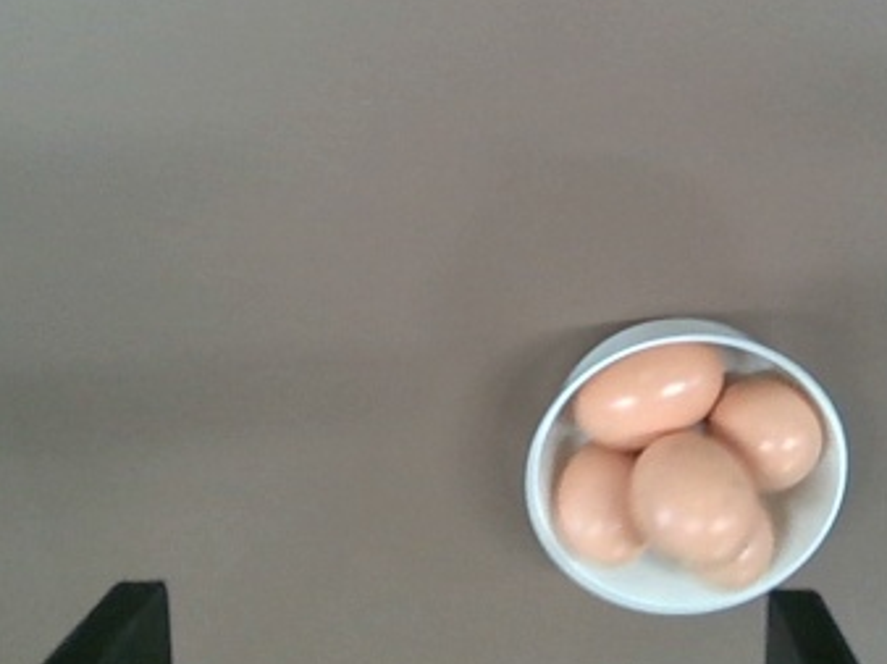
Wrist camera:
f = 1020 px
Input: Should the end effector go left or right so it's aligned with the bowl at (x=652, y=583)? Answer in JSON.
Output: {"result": "right"}
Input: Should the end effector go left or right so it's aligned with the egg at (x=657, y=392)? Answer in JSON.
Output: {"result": "right"}
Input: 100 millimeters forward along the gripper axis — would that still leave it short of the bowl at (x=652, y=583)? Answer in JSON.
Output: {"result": true}
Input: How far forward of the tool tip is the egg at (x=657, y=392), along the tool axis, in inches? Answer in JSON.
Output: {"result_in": 8.3}
